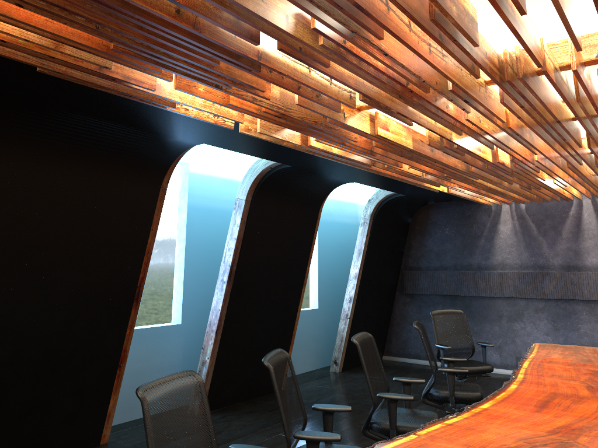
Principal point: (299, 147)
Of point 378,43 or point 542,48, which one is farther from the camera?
point 542,48

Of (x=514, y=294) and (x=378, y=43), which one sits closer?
(x=378, y=43)

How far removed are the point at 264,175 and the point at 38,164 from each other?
2837mm

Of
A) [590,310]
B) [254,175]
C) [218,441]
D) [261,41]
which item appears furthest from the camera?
[590,310]

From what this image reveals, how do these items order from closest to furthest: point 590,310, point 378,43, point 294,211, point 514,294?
1. point 378,43
2. point 294,211
3. point 590,310
4. point 514,294

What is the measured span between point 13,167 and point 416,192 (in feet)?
20.3

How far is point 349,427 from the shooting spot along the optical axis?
5.93m

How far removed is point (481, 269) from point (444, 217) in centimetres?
119

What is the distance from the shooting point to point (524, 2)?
2279mm

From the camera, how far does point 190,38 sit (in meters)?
2.51

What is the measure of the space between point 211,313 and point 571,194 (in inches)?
223

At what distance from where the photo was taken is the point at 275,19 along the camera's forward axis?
7.80ft

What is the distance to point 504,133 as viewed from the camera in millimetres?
4723

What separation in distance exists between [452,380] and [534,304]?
447 centimetres

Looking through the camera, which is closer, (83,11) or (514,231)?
(83,11)

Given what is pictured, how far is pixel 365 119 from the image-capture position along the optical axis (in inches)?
170

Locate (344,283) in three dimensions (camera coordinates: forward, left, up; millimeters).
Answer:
(10410, -932, -2766)

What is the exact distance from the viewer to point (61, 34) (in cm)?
249

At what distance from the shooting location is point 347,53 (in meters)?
2.77

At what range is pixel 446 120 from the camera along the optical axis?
3.92 metres

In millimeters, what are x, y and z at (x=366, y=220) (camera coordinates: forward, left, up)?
(9211, -1213, -1313)

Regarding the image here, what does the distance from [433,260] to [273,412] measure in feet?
15.6

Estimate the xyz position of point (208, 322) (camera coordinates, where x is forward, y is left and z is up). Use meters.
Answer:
(6.57, 1.16, -2.25)
